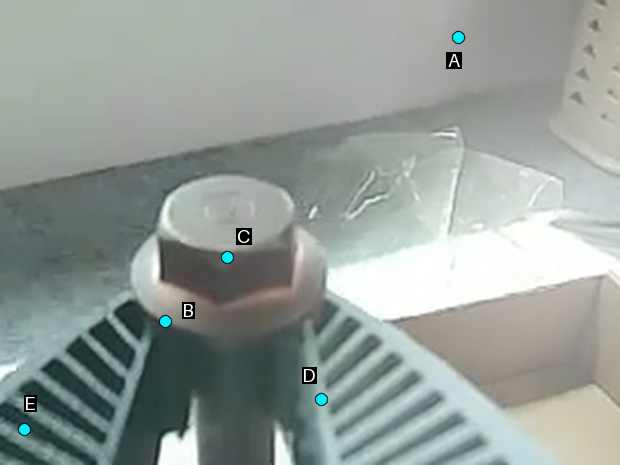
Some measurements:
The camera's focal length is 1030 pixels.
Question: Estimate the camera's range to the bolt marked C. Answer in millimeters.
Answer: 115

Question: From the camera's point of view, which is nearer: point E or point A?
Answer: point E

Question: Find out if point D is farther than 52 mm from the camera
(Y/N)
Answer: Y.

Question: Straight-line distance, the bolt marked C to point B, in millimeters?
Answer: 11

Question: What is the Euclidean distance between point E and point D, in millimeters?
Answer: 30

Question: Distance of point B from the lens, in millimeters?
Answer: 118

